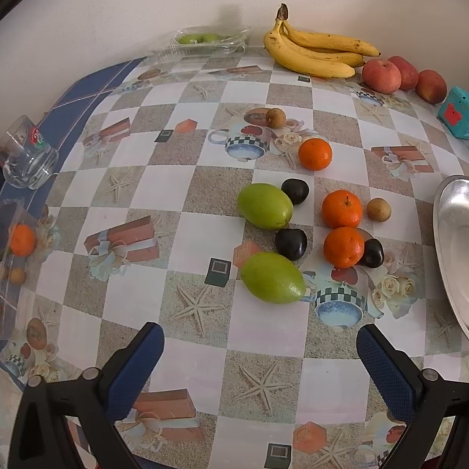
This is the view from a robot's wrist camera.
From the camera's view, which of right or left makes the statement 'the orange @ (343, 244) lies to the ___ of the green fruit @ (272, 279)' true? Answer in JSON.
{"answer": "right"}
Pushing the small brown fruit @ (377, 210) from its right side in the image, would it travel toward the middle or the edge of the photo? Answer in JSON.
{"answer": "the middle"}
If a divider were set up midway between the small brown fruit @ (377, 210) and the green fruit @ (272, 279), which compartment would the green fruit @ (272, 279) end up in, from the camera's view: left or right? Answer in JSON.
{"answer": "left"}
